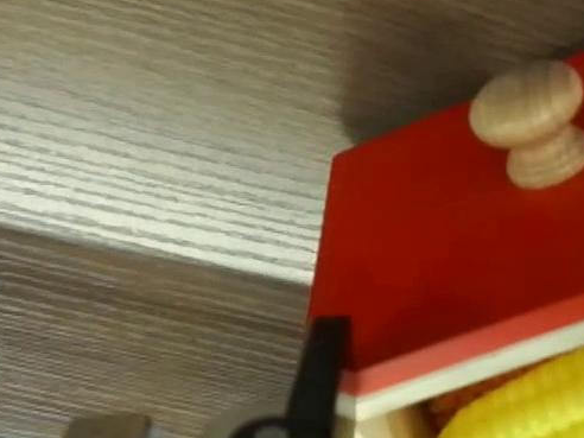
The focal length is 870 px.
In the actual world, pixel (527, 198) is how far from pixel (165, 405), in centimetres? Looks like 18.9 cm.
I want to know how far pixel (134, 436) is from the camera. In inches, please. Its depth is about 4.5 in.
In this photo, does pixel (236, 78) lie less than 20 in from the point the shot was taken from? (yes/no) Yes.
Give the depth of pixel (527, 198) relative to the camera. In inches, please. It's roughly 6.5 in from the lens.
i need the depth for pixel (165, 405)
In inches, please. The camera is 12.5 in from pixel (165, 405).
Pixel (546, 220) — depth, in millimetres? Pixel (546, 220) sits about 157 mm away.
